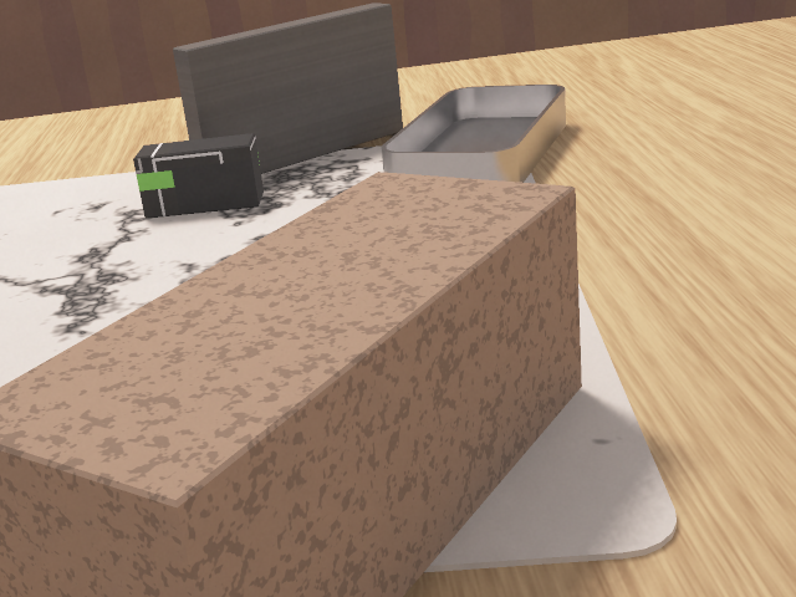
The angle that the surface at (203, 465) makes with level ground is 0°.
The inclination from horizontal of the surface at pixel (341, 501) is 90°.
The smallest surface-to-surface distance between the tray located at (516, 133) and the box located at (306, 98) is 26 mm.
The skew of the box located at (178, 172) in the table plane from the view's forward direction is 89°.
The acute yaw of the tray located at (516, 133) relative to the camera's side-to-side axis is 70°.
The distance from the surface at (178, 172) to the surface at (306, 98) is 103 mm.
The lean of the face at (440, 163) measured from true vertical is 0°.
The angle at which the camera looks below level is 23°.
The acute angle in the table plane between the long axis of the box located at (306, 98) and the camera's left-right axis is 38°.
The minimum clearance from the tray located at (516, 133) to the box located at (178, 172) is 65 mm.
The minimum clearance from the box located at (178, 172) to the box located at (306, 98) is 16 mm.
